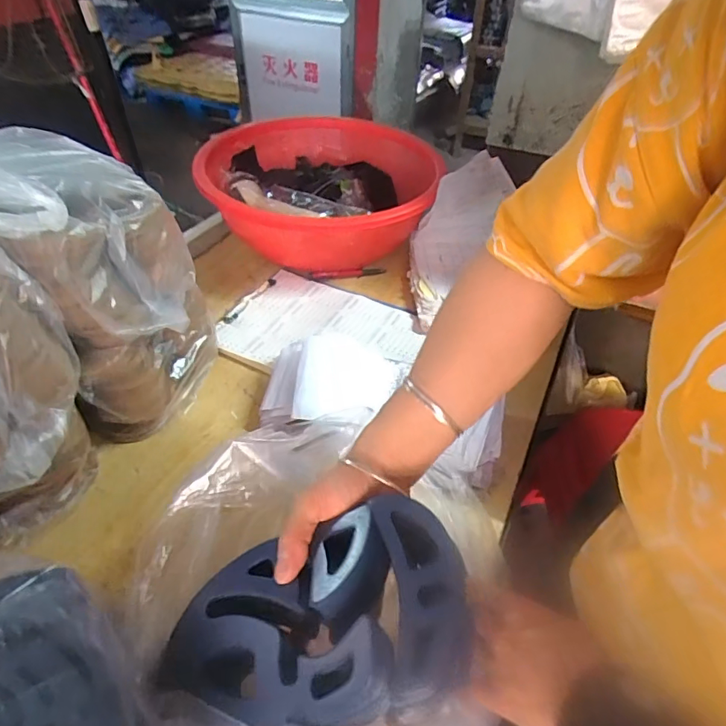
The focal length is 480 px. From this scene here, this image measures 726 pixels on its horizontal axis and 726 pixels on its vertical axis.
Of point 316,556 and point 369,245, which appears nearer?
point 316,556

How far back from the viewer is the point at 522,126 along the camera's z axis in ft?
2.51

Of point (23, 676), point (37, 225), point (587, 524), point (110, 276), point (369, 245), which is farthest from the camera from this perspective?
point (587, 524)

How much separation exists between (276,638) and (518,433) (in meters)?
0.37

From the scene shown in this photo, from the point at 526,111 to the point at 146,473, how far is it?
2.435ft

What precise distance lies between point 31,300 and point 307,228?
1.189 feet

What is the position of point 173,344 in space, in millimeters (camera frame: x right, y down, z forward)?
(-220, -21, 561)

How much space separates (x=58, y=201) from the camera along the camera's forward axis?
402 mm

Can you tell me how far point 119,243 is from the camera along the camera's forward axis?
1.508ft

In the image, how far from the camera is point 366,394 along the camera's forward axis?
22.15 inches

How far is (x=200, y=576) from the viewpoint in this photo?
14.78 inches

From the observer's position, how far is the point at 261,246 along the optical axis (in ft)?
2.51

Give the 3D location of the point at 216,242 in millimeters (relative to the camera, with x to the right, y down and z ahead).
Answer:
(-277, -227, 912)

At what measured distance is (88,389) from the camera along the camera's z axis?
0.48 m

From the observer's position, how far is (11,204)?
1.290ft

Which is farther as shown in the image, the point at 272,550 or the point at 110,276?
the point at 110,276

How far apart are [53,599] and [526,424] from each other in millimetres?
483

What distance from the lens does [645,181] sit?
0.23m

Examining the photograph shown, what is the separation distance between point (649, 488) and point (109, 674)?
32.7cm

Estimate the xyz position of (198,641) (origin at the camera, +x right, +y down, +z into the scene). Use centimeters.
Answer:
(-10.8, 18.4, 31.8)

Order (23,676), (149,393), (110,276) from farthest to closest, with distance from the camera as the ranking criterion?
(149,393) > (110,276) > (23,676)

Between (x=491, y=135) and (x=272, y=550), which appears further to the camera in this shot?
(x=491, y=135)
